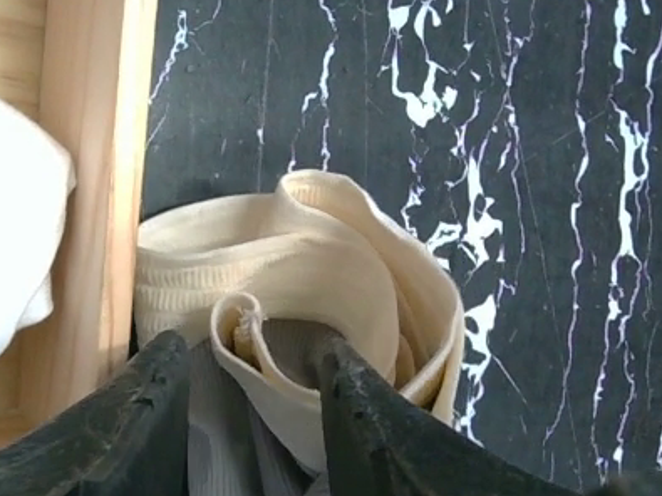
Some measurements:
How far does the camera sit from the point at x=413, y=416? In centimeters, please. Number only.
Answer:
10.0
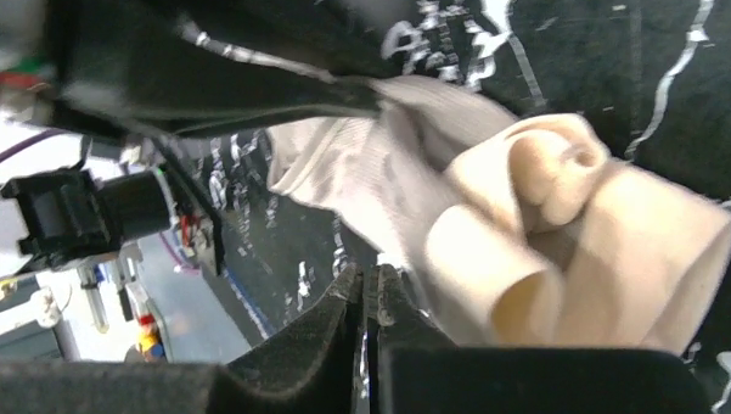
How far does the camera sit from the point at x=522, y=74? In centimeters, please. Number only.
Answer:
15.9
